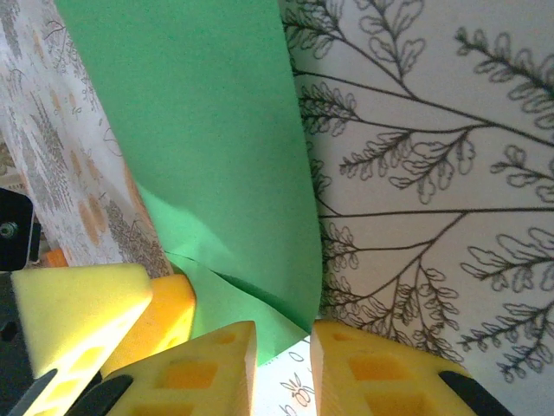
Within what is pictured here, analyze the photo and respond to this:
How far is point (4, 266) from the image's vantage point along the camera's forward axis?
0.16 m

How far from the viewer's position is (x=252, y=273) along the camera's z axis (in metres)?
0.11

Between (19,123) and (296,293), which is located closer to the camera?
(296,293)

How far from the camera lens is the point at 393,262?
7.0cm

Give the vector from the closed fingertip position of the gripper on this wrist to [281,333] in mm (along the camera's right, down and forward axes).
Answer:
(-1, 3, 12)

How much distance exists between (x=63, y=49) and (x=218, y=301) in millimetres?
162

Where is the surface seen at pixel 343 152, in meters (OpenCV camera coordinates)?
(0.013, -0.012, 0.071)

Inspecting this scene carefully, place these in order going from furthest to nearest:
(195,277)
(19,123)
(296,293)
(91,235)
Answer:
(19,123) → (91,235) → (195,277) → (296,293)

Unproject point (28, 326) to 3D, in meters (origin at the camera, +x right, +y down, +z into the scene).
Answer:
(-0.074, 0.035, 0.099)

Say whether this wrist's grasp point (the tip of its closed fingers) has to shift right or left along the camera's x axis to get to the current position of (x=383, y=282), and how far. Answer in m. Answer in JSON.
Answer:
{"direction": "right", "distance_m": 0.021}

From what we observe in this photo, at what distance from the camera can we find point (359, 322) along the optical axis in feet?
0.27

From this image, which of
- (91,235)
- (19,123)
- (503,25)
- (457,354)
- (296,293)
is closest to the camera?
(503,25)

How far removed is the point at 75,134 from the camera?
0.22m

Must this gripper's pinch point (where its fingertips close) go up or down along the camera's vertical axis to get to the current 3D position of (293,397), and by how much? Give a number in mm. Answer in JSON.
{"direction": "down", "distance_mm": 31}

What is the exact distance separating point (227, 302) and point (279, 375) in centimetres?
3.2

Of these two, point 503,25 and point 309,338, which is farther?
point 309,338

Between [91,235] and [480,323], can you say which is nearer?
[480,323]

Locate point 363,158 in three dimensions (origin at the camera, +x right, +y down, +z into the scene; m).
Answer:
(0.017, -0.010, 0.067)

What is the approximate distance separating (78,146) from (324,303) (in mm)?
208

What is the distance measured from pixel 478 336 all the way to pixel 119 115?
13.5 centimetres

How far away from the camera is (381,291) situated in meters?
0.07

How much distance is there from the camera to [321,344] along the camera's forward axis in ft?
0.25

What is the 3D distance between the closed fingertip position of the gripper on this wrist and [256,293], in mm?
21

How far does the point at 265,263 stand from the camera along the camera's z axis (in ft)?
0.33

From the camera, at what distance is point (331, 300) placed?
88mm

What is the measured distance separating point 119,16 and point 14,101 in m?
0.34

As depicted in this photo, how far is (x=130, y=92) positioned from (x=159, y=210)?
0.05 m
